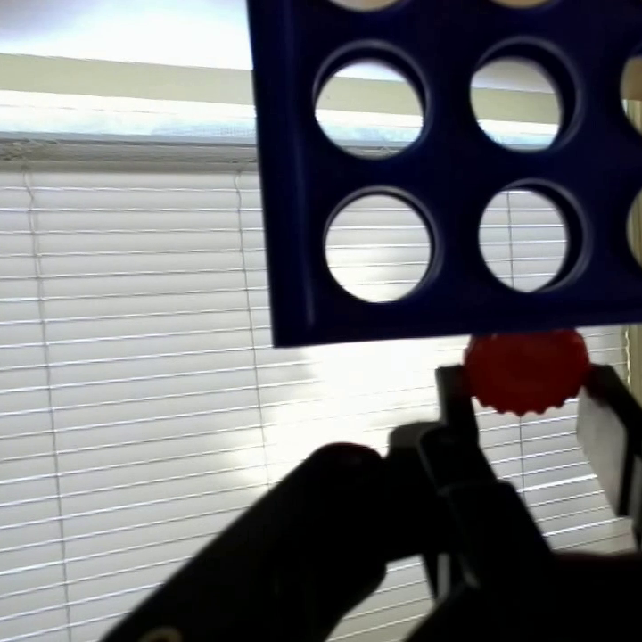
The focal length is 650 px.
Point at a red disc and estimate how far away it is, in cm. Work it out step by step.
Position in the image: (527, 368)
Edge pixels: (465, 378), (589, 368)
Size in pixels = √((589 - 465)² + (378 - 368)²) = 124 px
Real size ≈ 3.0 cm
Depth = focal length × real size / size in pixels = 650 × 3.0 / 124 = 15.7 cm
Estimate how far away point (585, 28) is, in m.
0.149
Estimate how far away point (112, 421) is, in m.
0.659
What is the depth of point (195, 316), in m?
0.690
